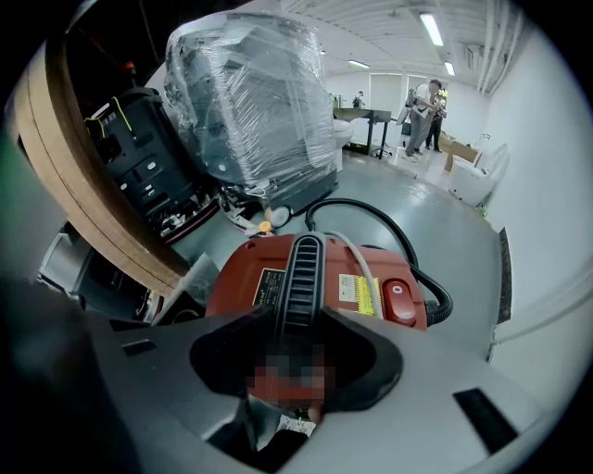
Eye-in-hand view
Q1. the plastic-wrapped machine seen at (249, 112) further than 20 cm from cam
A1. yes

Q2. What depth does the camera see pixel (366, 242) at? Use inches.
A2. 26.4 in

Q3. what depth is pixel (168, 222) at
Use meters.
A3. 0.783 m

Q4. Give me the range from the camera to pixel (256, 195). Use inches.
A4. 25.1 in

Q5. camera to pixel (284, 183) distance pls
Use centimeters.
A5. 65.5 cm

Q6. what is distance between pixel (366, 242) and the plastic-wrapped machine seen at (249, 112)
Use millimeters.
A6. 756 mm

